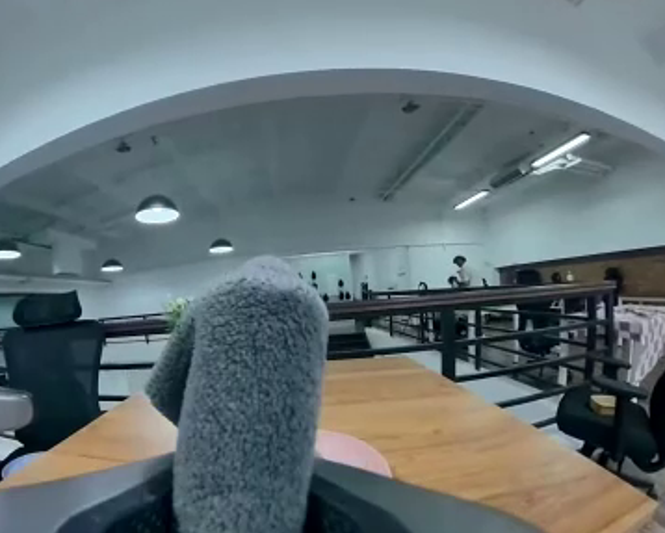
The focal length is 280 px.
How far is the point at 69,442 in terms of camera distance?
35.0cm

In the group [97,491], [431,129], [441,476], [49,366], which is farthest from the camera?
[431,129]

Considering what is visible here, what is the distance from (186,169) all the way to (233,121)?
115.1cm

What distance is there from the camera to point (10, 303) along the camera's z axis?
2569 millimetres

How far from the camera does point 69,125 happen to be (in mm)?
1153

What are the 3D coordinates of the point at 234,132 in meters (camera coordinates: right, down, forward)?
(-1.152, -1.759, 3.366)

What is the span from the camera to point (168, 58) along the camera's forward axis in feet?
4.28

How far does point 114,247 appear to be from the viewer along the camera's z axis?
163.33 inches

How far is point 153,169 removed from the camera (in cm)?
345.8

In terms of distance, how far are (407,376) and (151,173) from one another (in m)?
4.21

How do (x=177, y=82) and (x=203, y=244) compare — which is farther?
(x=203, y=244)

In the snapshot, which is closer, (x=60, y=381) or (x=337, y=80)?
(x=60, y=381)

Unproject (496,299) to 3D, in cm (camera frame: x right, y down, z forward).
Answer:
(83.3, 14.3, 140.4)

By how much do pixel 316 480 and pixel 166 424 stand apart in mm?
658

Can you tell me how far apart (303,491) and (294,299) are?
2.05 inches

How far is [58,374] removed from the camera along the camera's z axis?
2.635 feet

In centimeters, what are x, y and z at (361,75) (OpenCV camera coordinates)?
(20.2, -102.5, 145.3)

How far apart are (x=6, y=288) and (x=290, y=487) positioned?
5576mm

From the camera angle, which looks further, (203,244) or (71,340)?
(203,244)

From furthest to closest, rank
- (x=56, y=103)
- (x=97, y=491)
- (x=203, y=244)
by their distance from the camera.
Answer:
(x=203, y=244), (x=56, y=103), (x=97, y=491)

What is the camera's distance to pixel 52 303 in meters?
0.87

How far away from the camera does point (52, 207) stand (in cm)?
308.7

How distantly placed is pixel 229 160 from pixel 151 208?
1601mm
